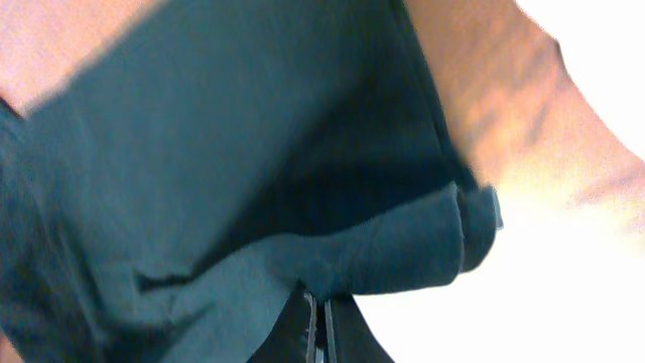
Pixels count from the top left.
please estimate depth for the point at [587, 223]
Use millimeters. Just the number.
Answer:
171
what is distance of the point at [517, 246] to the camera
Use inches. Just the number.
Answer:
7.3
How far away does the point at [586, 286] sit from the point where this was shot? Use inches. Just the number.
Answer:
6.9
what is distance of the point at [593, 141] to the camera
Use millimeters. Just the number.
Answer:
165
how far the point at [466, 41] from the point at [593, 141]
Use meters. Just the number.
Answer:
0.083
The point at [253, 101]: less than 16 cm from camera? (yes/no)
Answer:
No.
